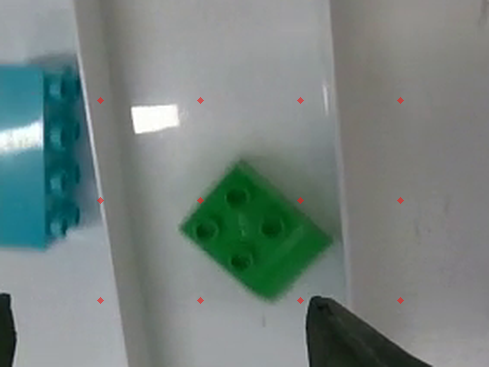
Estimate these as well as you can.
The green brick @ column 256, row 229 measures 44mm across.
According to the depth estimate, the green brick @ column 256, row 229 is 236mm from the camera.
